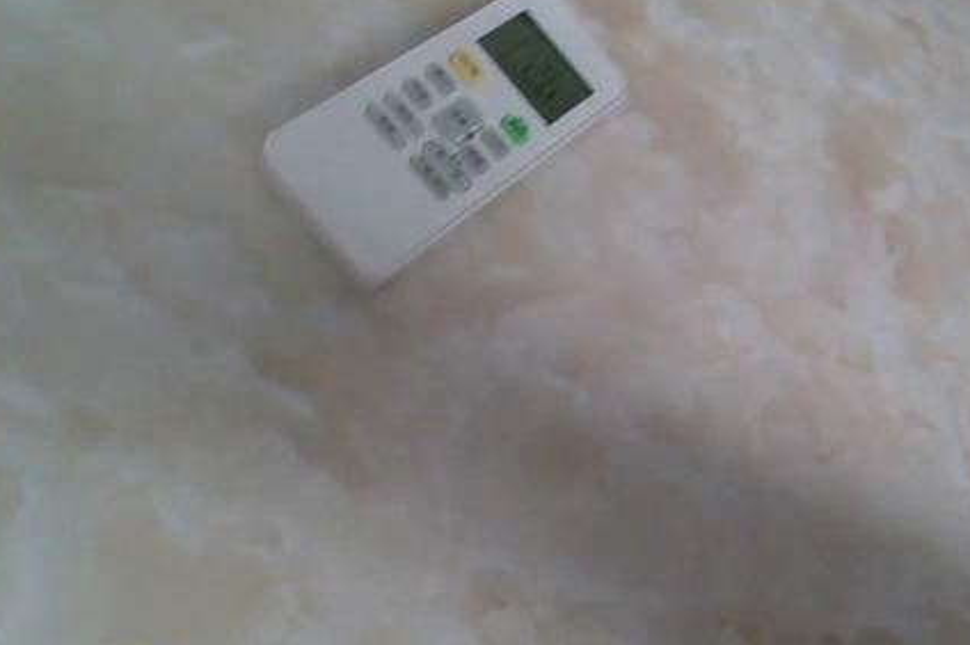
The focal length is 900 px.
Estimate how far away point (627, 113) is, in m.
0.35
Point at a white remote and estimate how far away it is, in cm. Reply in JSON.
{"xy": [387, 165], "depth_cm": 27.8}
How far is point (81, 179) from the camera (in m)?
0.25
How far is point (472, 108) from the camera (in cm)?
29.7
